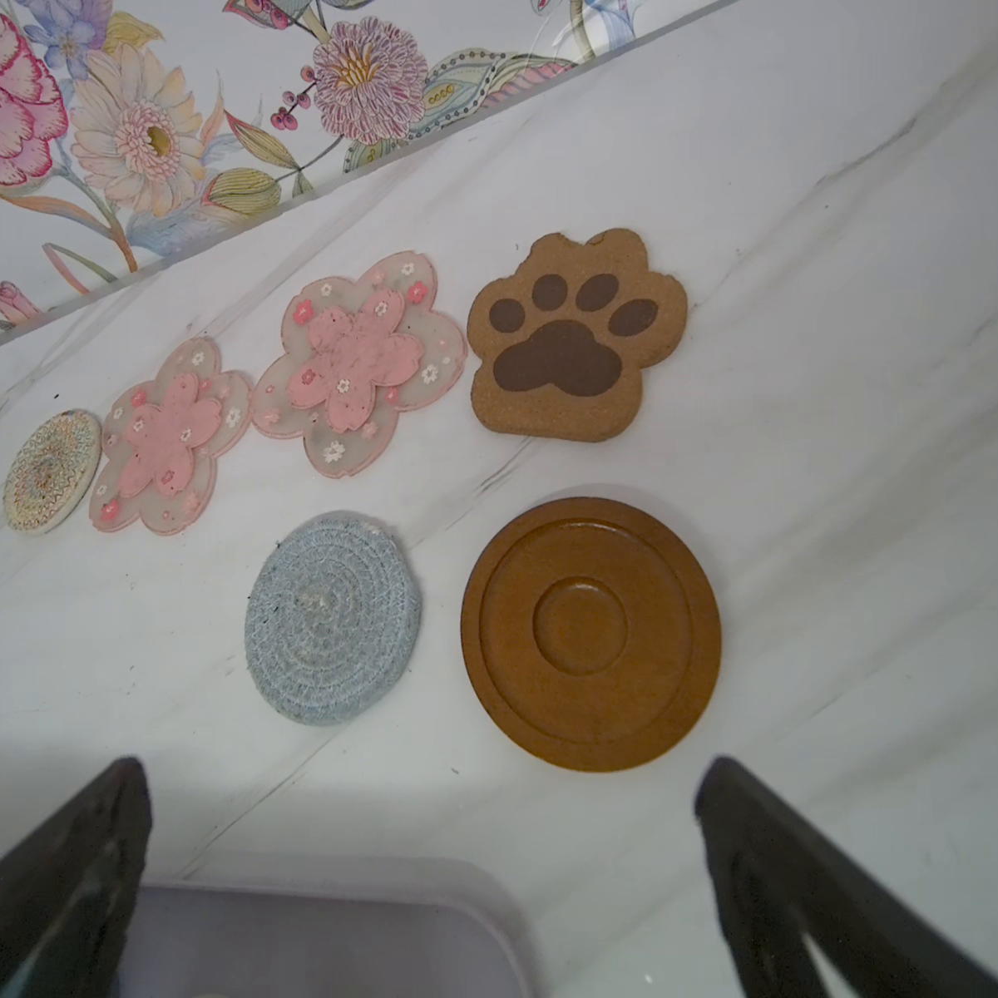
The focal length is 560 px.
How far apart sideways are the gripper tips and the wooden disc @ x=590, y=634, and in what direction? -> 0.078m right
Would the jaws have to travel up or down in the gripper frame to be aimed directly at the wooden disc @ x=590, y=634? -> down
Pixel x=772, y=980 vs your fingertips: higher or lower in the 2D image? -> lower
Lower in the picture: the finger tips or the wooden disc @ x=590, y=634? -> the finger tips
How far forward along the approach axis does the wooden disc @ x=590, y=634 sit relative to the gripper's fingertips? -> 0.125m
